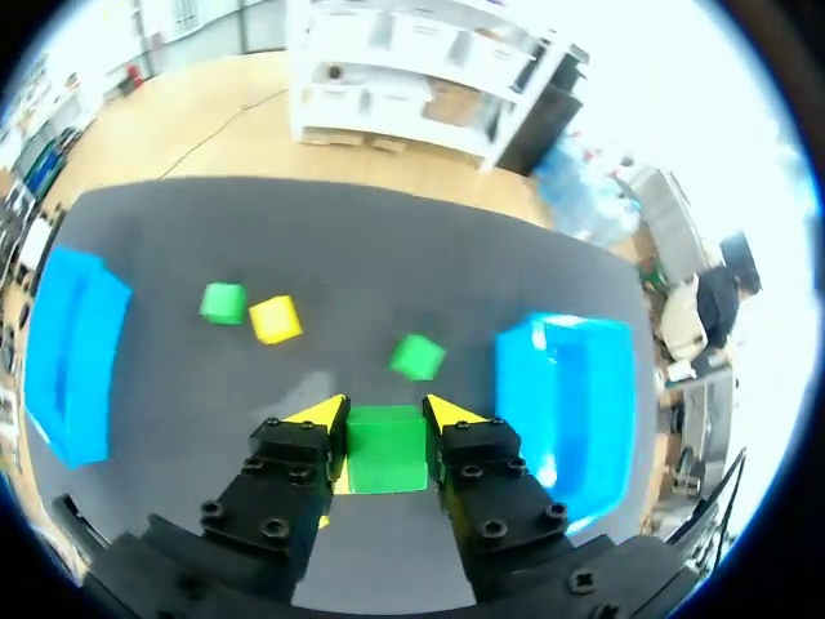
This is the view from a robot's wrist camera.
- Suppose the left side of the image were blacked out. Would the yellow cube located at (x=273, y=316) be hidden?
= yes
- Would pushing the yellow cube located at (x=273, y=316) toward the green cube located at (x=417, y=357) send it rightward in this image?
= yes
